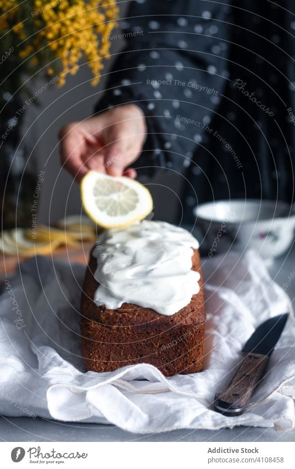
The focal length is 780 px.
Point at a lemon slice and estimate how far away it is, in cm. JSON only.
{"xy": [114, 200], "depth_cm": 72.7}
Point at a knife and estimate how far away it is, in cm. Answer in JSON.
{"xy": [250, 367], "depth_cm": 60.8}
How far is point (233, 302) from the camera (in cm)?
70.9
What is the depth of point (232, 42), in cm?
96.1
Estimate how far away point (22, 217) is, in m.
0.918
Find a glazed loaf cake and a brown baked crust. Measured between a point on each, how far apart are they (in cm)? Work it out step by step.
Glazed loaf cake: at (142, 320), depth ≈ 62.1 cm
Brown baked crust: at (142, 332), depth ≈ 62.0 cm
Offset across the image ≈ 1.0 cm
Depth offset = 62.1 - 62.0 = 0.1 cm
Straight-line distance = √(offset across the image² + depth offset²) = √(1.0² + 0.1²) = 1.0 cm
